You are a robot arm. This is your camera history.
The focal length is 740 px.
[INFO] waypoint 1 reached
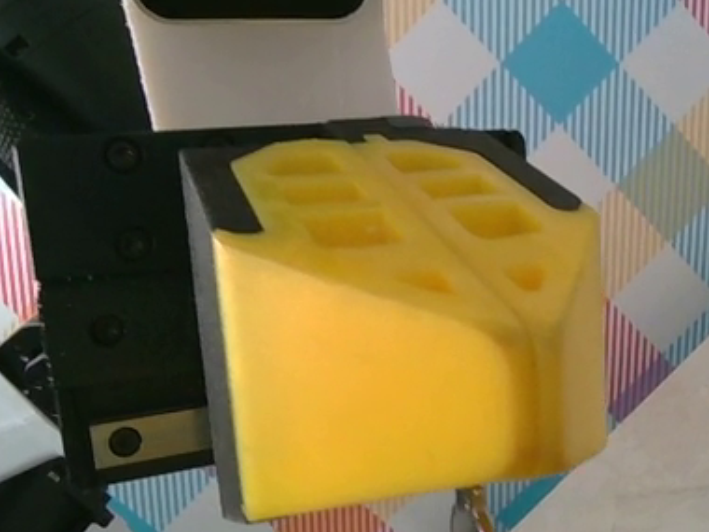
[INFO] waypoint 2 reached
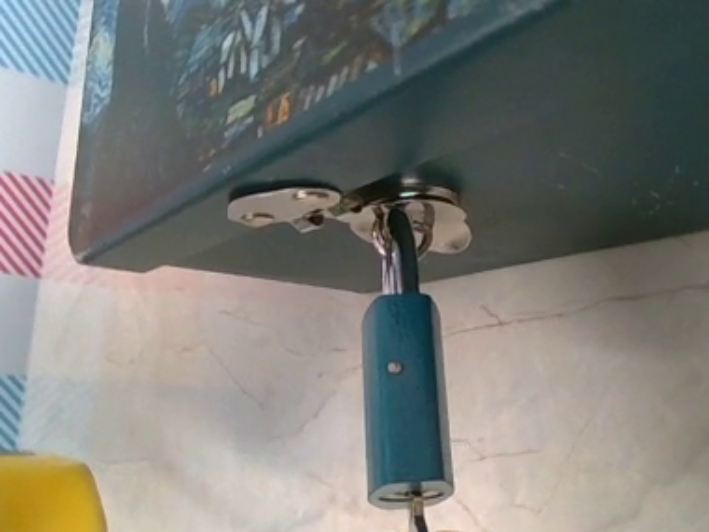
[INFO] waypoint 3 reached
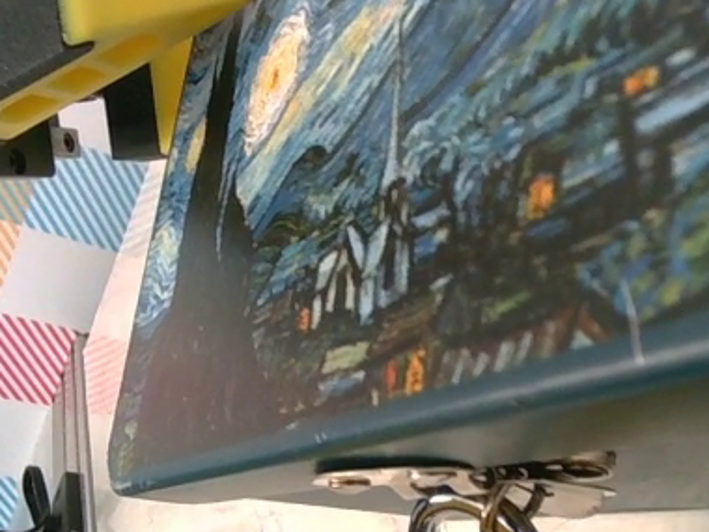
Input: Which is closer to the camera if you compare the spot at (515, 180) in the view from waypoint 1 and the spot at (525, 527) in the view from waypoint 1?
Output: That's the spot at (515, 180) in the view from waypoint 1.
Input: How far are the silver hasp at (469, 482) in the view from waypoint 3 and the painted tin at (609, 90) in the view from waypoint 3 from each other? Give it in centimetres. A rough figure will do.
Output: It's about 5 cm.
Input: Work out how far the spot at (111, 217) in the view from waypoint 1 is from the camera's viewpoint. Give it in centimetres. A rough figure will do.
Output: About 13 cm from the camera.
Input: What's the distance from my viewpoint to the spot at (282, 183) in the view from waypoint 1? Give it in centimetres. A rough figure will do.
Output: Roughly 10 cm from the viewpoint.
